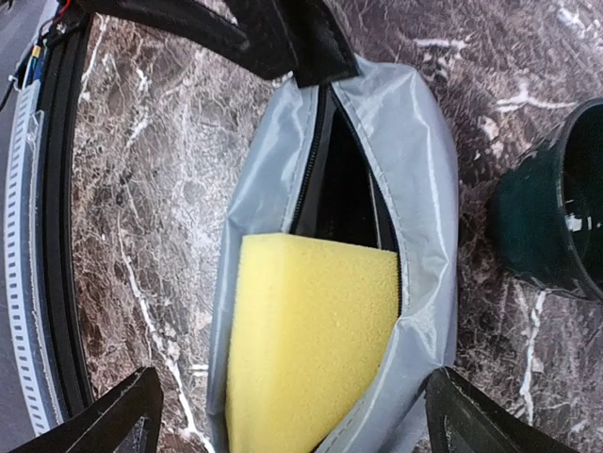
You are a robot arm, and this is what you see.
**Question:** If the image is rotated 180 degrees, which side of the grey pouch seen at column 350, row 164 does the dark green cup seen at column 545, row 228 end up on: left or right?
**Answer:** left

**Question:** From the camera's view, does putting your hand on the left side of the dark green cup seen at column 545, row 228 and pushing move the dark green cup seen at column 545, row 228 toward the sponge seen at column 317, row 304?
**Answer:** no

**Question:** If the photo is revealed on screen with a downward wipe, which of the grey pouch seen at column 350, row 164 or the sponge seen at column 317, row 304 shows up first?
**Answer:** the grey pouch

